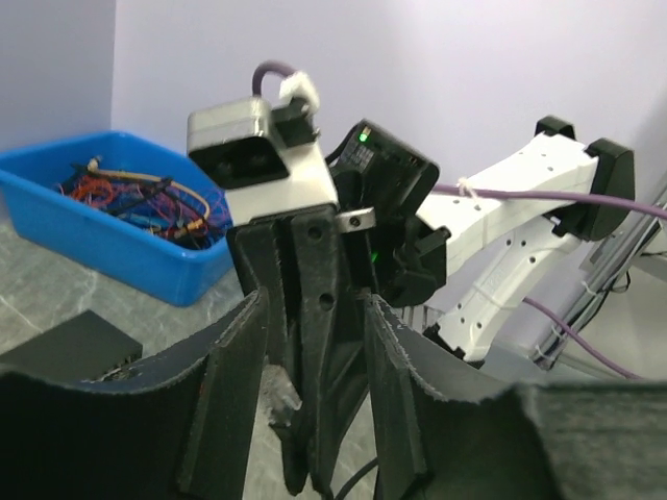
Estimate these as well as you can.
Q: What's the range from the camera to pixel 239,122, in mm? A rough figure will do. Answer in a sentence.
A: It's about 186 millimetres away.
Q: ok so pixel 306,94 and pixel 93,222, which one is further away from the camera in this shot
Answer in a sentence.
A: That would be pixel 93,222.
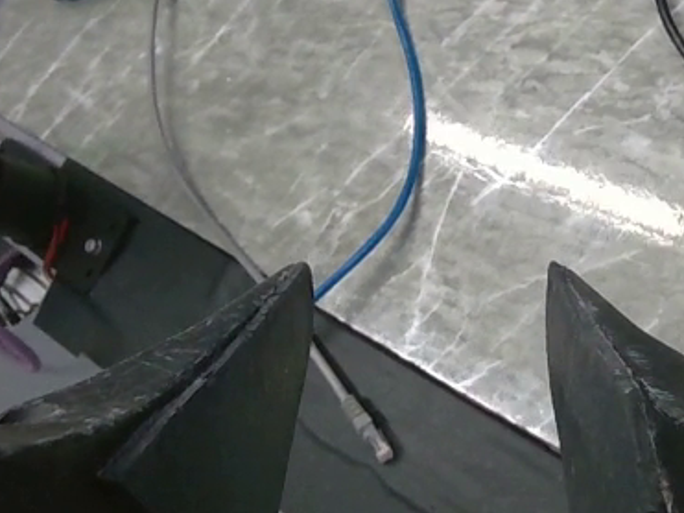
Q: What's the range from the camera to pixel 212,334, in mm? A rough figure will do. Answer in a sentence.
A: It's about 108 millimetres away.
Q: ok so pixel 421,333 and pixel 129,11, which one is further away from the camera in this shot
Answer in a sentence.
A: That would be pixel 129,11.
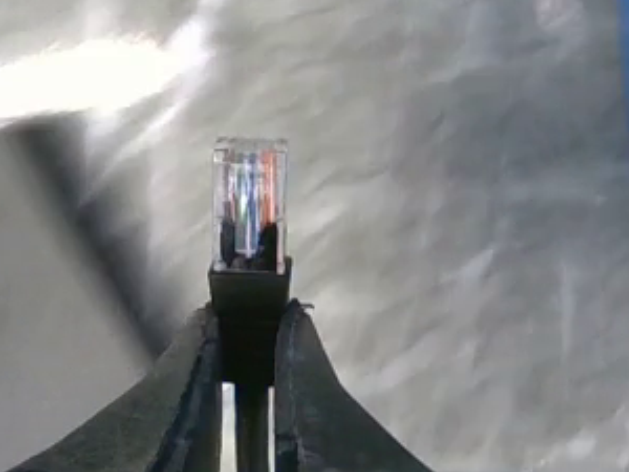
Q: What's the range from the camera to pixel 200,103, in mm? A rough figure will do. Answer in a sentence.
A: It's about 235 millimetres away.
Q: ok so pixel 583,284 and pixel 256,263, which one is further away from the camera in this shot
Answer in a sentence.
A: That would be pixel 583,284.
